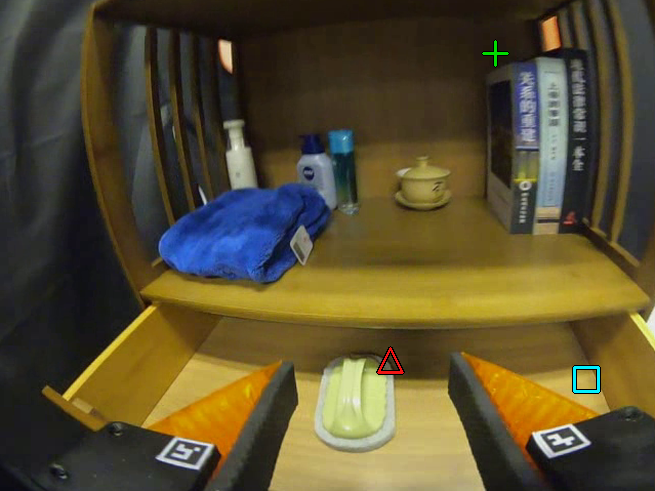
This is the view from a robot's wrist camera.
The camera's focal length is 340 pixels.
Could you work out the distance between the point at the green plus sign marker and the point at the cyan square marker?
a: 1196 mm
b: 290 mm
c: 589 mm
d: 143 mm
c: 589 mm
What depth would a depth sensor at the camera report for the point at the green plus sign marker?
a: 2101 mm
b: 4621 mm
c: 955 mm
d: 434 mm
d: 434 mm
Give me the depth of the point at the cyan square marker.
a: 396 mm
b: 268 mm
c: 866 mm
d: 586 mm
b: 268 mm
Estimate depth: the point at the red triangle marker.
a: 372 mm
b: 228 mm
a: 372 mm
